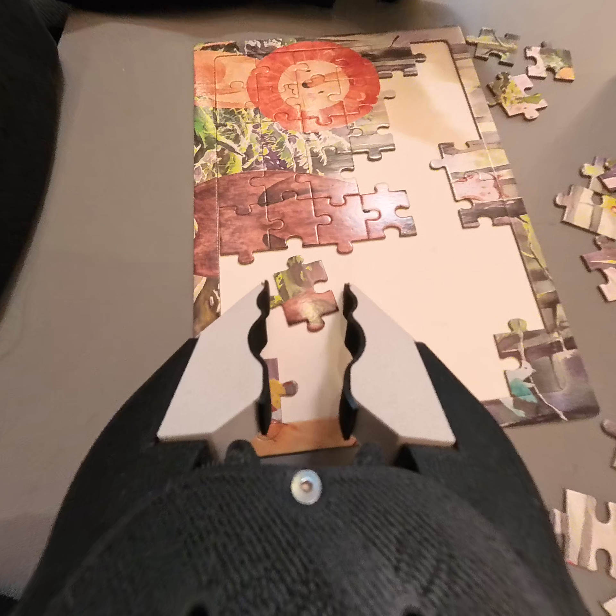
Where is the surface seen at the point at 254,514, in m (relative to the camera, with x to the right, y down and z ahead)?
(-0.010, 0.037, 0.046)

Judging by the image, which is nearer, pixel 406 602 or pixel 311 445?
pixel 406 602

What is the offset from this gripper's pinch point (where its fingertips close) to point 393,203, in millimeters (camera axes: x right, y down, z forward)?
(57, -55, 20)

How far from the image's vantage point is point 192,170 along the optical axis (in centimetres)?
18.1

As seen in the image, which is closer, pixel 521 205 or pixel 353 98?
pixel 521 205

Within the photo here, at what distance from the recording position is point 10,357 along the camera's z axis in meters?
0.148

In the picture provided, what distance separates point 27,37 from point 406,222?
277 millimetres

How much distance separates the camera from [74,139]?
7.39 inches

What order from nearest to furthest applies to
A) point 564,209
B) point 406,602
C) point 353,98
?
1. point 406,602
2. point 564,209
3. point 353,98

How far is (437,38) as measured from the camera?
0.698 ft

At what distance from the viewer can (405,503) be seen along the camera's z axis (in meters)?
0.048

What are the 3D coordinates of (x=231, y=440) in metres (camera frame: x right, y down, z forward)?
(-0.019, 0.034, 0.065)

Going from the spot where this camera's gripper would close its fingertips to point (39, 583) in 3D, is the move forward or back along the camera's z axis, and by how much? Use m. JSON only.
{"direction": "back", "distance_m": 0.111}

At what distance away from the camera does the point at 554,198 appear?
0.174 meters

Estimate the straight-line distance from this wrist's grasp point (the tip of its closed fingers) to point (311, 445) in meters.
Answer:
0.088

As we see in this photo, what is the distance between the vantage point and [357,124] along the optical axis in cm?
19.0

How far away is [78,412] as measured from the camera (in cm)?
14.0

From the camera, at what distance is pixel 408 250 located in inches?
6.50

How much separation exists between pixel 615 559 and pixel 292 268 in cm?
21.4

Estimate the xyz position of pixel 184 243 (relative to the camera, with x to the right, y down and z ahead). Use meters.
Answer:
(-0.080, -0.042, 0.166)

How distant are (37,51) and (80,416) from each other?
0.809 ft

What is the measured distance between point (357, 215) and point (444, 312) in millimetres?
82

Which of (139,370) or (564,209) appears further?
(564,209)

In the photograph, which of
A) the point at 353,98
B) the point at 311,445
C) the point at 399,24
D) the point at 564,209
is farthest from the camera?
the point at 399,24

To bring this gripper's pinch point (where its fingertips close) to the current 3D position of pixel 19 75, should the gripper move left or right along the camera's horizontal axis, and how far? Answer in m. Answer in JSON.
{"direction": "left", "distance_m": 0.182}

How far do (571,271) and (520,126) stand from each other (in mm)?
115

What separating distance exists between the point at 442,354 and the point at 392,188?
0.375 ft
